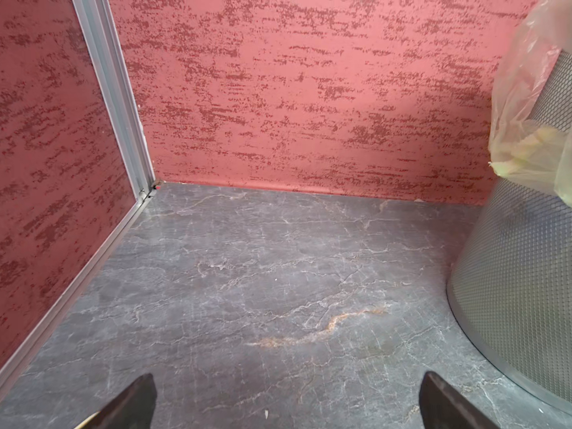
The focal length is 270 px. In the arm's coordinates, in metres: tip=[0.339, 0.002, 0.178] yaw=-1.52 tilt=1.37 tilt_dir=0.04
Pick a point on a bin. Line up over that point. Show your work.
Bin: pixel (568, 287)
Spot straight below the gripper: below the image
Gap right in the image ≈ 0.235 m
Gap up in the image ≈ 0.102 m
Image right, in the arm's axes = (cos(yaw), sin(yaw)) = (cos(-1.52), sin(-1.52)) = (0.051, -0.999)
Image up, in the arm's axes = (-sin(yaw), cos(yaw)) = (0.999, 0.051)
Move = gap right * image right + gap up * image up = 0.235 * (0.051, -0.999) + 0.102 * (0.999, 0.051) = (0.114, -0.230) m
New position = tip + move = (0.339, 0.002) + (0.114, -0.230) = (0.453, -0.228) m
Distance to move = sqrt(0.114^2 + (-0.230)^2) = 0.257 m
Already lined up (within 0.02 m)? 0.257 >= 0.02, so no
